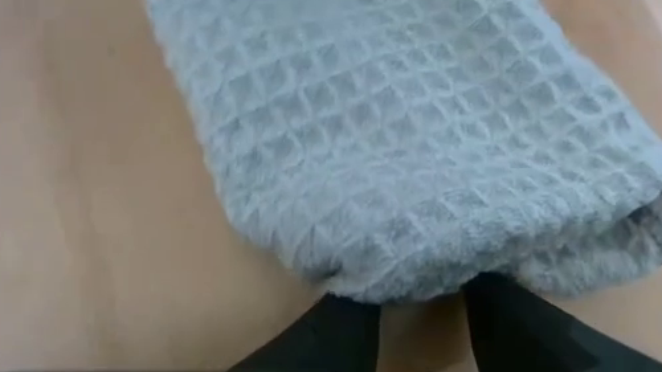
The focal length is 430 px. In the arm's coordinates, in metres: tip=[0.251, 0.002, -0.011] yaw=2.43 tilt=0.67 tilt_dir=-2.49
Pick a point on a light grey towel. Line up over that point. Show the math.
Light grey towel: pixel (433, 154)
Where the gripper would land: (425, 286)
Offset right in the image ≈ -0.003 m
Offset up in the image ≈ 0.028 m
Image right, in the arm's axes = (cos(yaw), sin(yaw)) = (cos(2.43), sin(2.43)) = (-0.757, 0.653)
Image up, in the arm's axes = (-sin(yaw), cos(yaw)) = (-0.653, -0.757)
Move = offset right × image right + offset up × image up = -0.003 × (-0.757, 0.653) + 0.028 × (-0.653, -0.757) = (-0.016, -0.023) m
New position = tip + move = (0.251, 0.002) + (-0.016, -0.023) = (0.235, -0.021) m
Length of the move = √((-0.016)² + (-0.023)²) = 0.028 m
Lined up before moving (within 0.02 m)? 0.028 ≥ 0.02, so no
